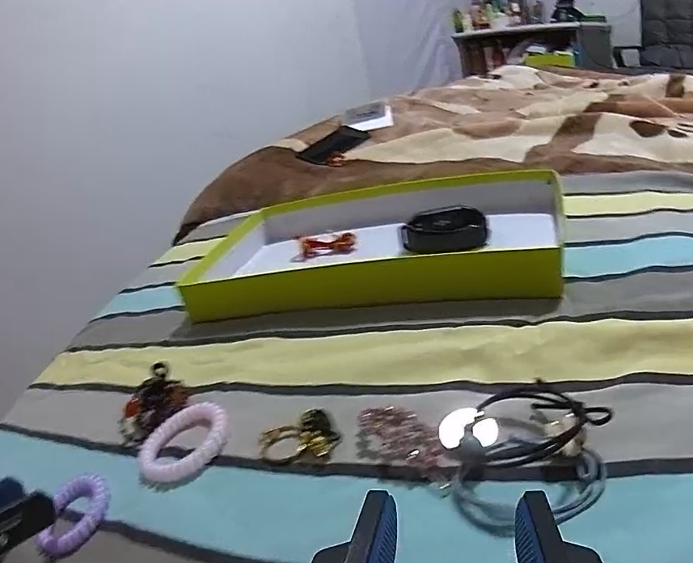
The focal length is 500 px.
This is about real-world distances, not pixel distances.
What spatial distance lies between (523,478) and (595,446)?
3.3 cm

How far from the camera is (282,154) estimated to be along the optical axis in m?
1.03

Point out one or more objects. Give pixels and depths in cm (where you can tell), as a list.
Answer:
- striped blanket [536,340]: 23.7 cm
- phone [335,146]: 105.2 cm
- blue-grey cord [586,494]

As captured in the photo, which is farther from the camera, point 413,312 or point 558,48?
point 558,48

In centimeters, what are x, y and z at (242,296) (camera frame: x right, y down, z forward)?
(-7.4, 0.9, 35.1)

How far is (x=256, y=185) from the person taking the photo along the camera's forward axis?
37.37 inches

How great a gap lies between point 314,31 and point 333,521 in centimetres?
211.8

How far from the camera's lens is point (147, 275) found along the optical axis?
1.759 ft

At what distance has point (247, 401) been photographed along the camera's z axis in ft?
0.88

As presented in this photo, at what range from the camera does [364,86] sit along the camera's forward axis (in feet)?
7.16

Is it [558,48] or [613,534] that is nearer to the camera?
[613,534]

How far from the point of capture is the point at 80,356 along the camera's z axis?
0.41 metres

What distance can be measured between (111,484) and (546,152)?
30.20 inches

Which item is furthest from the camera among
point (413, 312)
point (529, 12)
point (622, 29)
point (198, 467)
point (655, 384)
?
point (529, 12)

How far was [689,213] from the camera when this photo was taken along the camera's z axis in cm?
32.7

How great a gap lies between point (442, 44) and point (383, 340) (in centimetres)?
260.0

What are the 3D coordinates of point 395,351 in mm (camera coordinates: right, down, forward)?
(27, 38, 267)

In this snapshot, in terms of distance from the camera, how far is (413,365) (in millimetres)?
252
